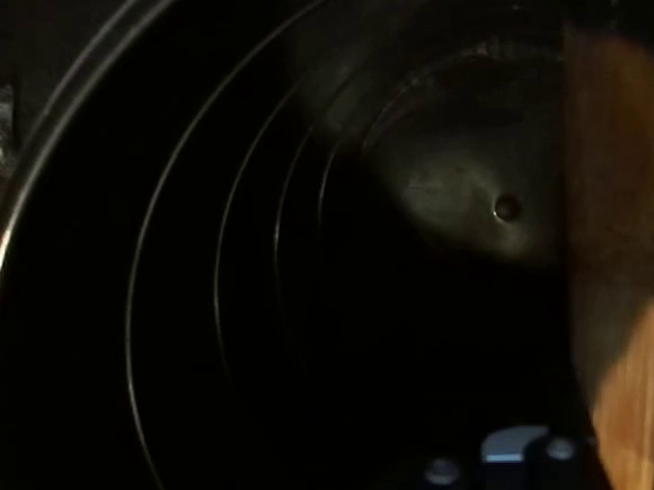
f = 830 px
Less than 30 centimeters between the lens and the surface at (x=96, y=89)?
yes

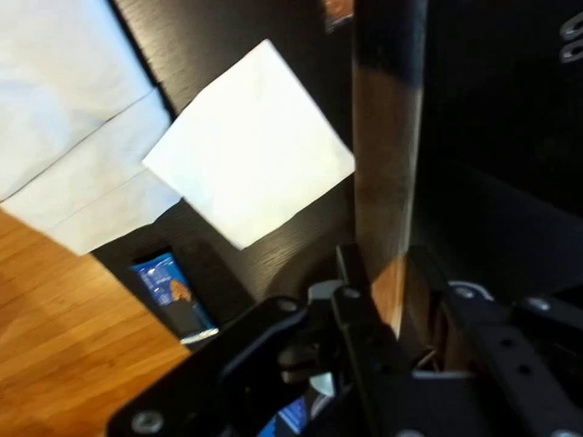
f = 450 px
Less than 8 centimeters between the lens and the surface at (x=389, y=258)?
no

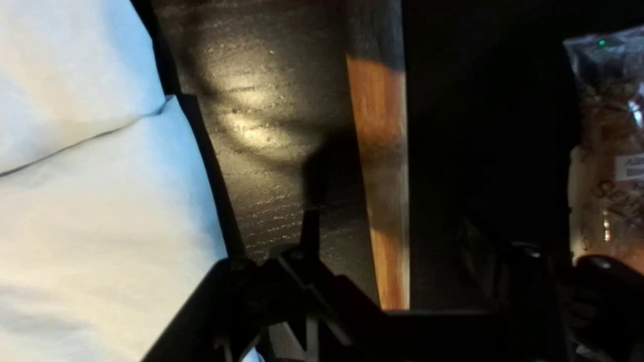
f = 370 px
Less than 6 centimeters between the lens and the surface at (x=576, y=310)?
no

